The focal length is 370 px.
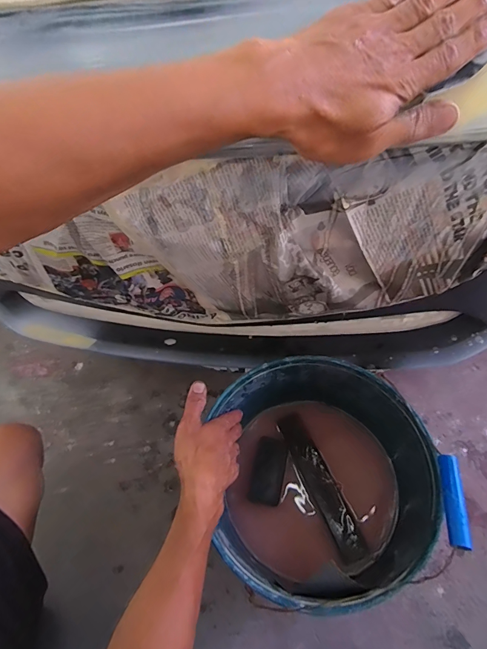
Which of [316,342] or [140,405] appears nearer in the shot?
[316,342]

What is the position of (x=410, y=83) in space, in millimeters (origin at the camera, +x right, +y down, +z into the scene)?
(118, -170, 260)

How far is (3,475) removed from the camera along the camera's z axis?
57.1 cm

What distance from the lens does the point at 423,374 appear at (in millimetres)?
838

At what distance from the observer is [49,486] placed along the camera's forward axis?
0.819 meters

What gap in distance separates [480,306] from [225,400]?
0.419m

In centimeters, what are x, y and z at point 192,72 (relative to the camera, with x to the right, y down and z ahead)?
(-3.0, -15.1, 22.0)

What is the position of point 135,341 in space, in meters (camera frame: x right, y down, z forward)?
(-0.215, 0.035, 0.736)

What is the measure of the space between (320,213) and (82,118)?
24.2cm

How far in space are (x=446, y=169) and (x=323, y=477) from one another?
47.3cm

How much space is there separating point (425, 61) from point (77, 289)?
48.8 cm

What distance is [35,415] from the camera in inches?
36.48

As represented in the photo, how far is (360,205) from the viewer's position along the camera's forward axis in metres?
0.357

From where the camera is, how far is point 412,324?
2.170ft

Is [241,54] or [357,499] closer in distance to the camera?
[241,54]

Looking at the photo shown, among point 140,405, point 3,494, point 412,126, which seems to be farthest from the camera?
point 140,405

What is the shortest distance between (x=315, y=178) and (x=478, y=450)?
27.61 inches

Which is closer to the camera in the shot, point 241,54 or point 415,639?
point 241,54

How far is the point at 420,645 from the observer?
0.607 m

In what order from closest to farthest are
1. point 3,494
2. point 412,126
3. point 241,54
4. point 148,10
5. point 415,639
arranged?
1. point 241,54
2. point 412,126
3. point 148,10
4. point 3,494
5. point 415,639

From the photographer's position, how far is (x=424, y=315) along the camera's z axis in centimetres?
66.4

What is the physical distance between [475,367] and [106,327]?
2.707ft

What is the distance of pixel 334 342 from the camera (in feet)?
2.218
